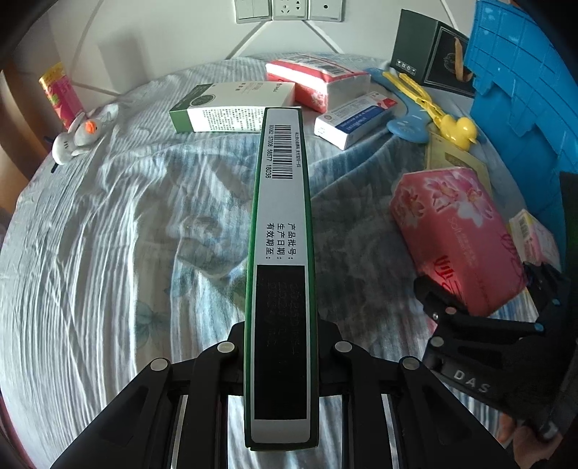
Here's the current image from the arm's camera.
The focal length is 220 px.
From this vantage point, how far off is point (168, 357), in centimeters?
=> 12.4 centimeters
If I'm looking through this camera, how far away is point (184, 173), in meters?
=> 0.198 meters
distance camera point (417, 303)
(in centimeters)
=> 14.0 centimeters
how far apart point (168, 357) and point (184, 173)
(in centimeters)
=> 16.7 centimeters
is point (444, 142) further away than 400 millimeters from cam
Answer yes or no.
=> no
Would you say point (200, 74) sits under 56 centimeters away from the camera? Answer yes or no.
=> yes
